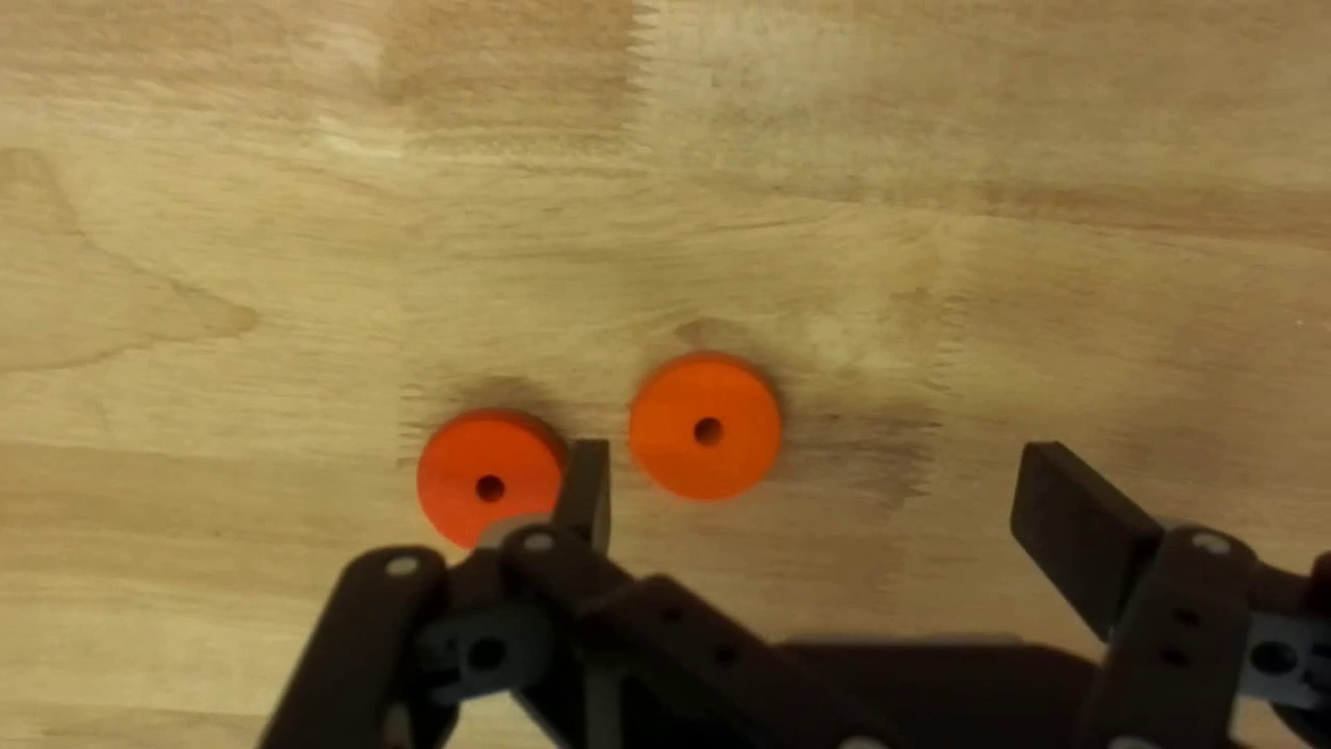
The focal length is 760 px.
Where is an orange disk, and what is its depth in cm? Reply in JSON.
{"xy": [704, 419], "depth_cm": 18.5}
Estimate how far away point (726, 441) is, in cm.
18.2
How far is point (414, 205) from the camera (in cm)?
17.3
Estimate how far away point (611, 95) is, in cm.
16.7
